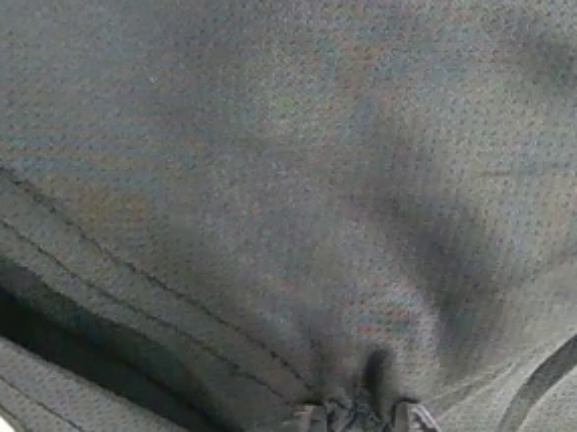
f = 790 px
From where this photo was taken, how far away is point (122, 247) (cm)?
11.8 centimetres.

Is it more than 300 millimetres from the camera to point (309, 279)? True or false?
False.

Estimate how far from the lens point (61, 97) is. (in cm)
11.0 centimetres, roughly.

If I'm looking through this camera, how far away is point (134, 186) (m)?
Around 0.115 metres.

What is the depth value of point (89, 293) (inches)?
It's 4.7 inches away.

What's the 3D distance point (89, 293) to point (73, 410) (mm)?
Best guess: 20 millimetres.

